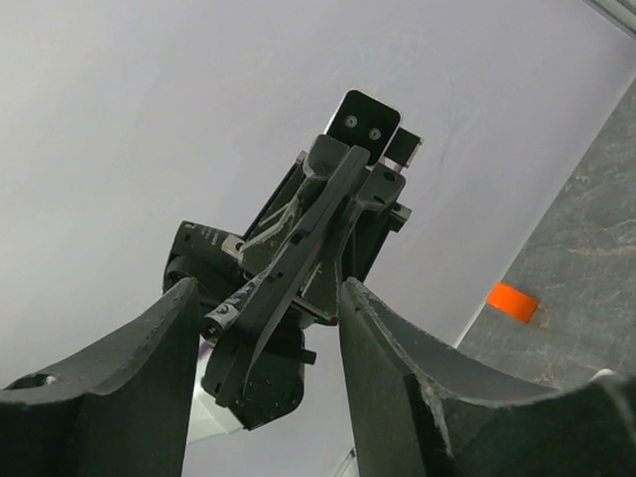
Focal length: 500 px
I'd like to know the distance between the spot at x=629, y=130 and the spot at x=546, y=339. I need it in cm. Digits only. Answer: 29.6
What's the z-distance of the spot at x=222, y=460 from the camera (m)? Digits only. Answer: 0.806
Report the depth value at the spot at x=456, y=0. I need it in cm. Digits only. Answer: 72.2
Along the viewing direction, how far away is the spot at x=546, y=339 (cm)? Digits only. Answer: 59.7
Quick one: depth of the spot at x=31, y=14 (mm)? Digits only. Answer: 630
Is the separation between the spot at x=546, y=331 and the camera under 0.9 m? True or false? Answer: True
